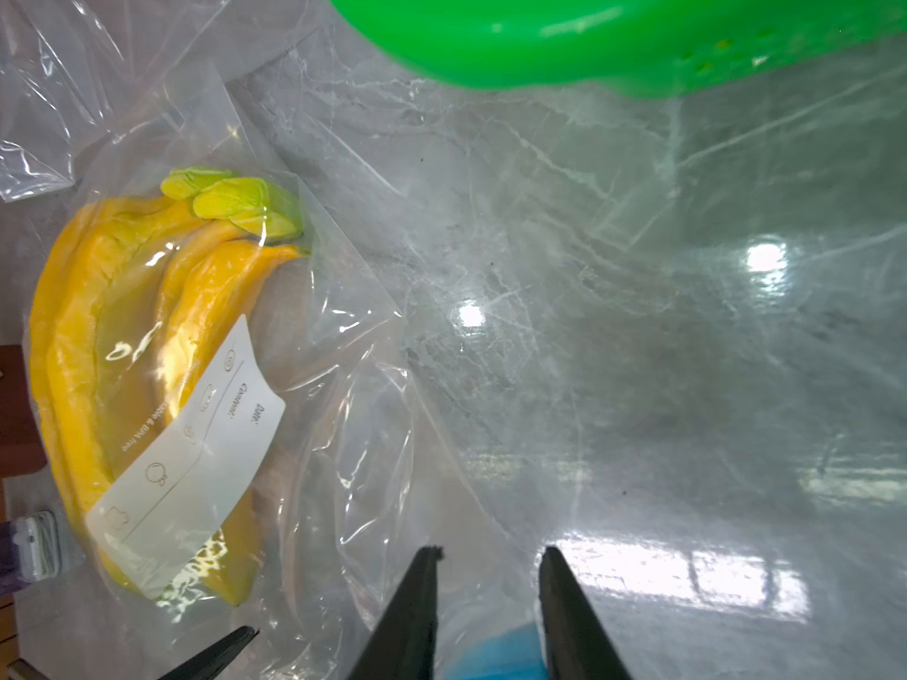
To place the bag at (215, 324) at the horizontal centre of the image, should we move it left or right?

right

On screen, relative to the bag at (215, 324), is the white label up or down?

down

